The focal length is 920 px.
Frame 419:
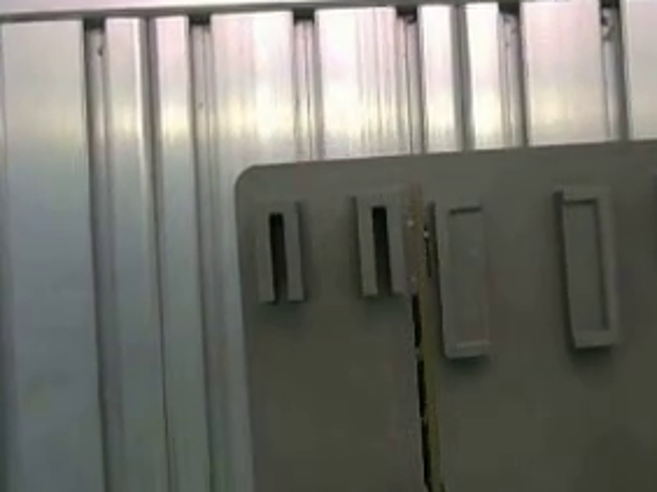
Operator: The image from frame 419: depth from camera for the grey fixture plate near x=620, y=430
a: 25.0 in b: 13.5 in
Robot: b: 13.5 in
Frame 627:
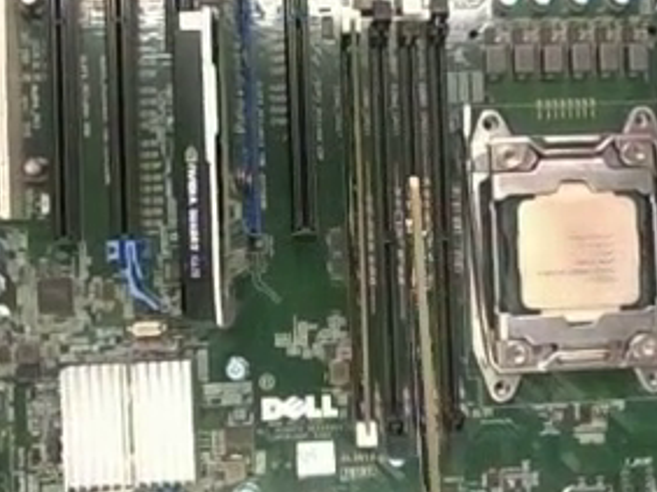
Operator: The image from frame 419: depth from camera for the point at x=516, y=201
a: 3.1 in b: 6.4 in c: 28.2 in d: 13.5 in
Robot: d: 13.5 in
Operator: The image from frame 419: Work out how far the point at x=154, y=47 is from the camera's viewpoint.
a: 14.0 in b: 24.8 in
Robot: a: 14.0 in
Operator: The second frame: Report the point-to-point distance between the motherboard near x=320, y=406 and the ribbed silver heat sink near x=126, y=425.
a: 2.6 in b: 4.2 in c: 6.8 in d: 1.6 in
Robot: a: 2.6 in
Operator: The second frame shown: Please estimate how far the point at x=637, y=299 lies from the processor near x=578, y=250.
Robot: 1.1 in
